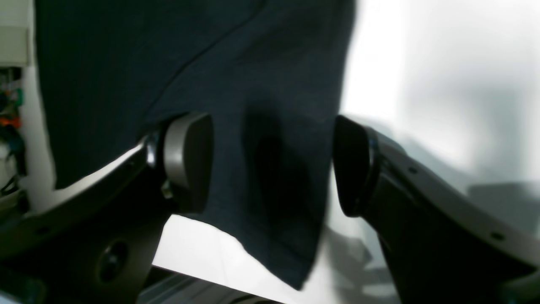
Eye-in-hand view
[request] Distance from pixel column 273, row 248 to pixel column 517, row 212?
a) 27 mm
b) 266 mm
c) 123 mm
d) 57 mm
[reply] c) 123 mm
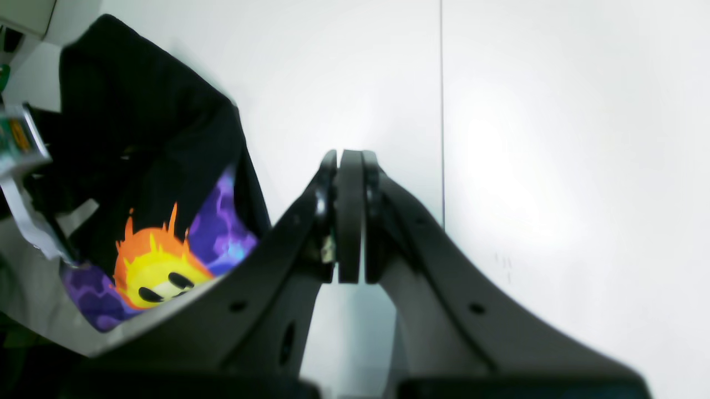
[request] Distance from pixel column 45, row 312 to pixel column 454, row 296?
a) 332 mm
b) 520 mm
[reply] b) 520 mm
